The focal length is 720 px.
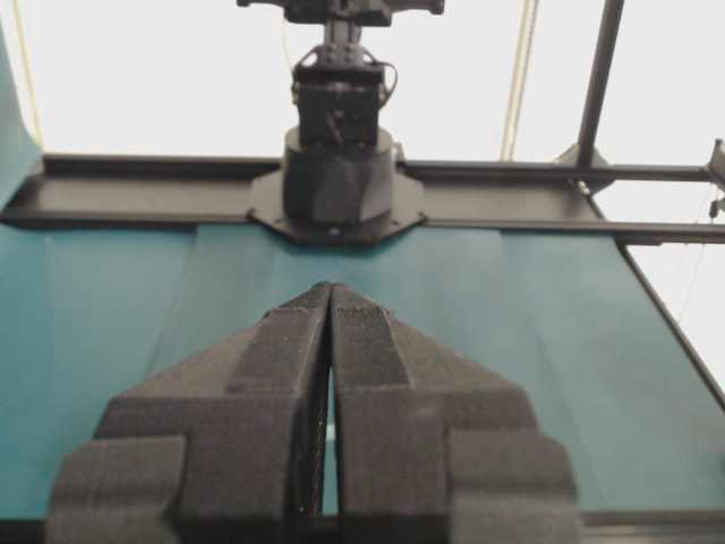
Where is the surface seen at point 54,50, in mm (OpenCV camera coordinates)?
(-469, -345, 1142)

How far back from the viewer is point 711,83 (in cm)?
121.1

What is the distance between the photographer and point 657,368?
0.55m

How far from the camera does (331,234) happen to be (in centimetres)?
69.8

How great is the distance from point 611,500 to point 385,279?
0.28 metres

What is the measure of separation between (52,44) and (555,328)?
0.93 meters

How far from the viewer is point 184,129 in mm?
1208

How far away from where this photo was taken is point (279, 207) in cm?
74.9

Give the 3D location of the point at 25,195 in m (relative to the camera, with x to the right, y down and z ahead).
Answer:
(-0.361, -0.080, 0.801)

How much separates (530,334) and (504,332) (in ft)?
0.07

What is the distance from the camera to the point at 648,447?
47.7 cm

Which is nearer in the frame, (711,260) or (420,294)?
(420,294)

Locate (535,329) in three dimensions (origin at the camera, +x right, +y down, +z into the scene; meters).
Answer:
(0.152, 0.051, 0.591)

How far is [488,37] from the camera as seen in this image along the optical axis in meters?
1.16

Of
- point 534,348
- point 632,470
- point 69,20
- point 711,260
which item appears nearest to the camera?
point 632,470

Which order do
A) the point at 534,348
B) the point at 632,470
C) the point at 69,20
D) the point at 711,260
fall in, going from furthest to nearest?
the point at 69,20 → the point at 711,260 → the point at 534,348 → the point at 632,470

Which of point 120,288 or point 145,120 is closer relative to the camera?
point 120,288

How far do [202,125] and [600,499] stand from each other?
0.94 metres

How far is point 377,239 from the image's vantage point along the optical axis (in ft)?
2.29

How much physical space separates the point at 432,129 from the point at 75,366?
84.6 centimetres

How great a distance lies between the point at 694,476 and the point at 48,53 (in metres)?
1.09

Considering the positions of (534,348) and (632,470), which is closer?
(632,470)

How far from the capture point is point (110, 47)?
113.4 cm
